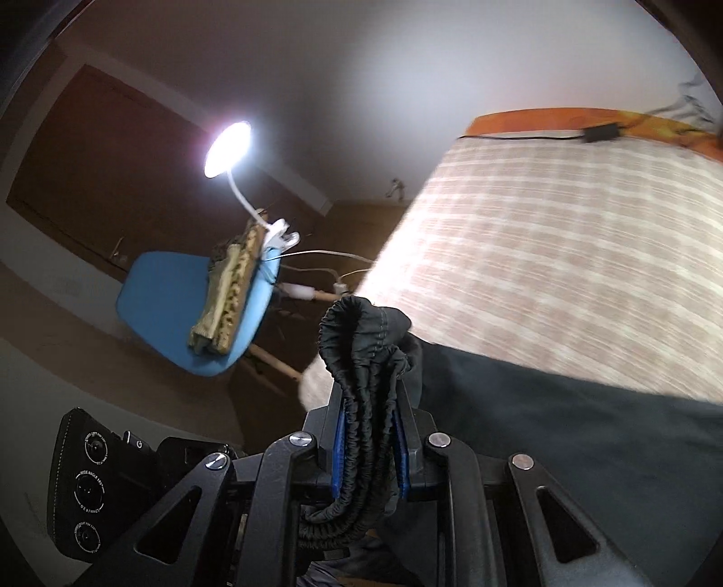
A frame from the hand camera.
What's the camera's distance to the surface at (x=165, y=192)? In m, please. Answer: Approx. 1.097m
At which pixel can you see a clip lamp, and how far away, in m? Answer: (x=228, y=149), 0.364m
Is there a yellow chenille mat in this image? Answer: No
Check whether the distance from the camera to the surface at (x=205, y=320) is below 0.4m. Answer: No
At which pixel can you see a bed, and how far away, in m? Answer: (x=565, y=253), 0.220m
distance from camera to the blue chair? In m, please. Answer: Approx. 0.727m
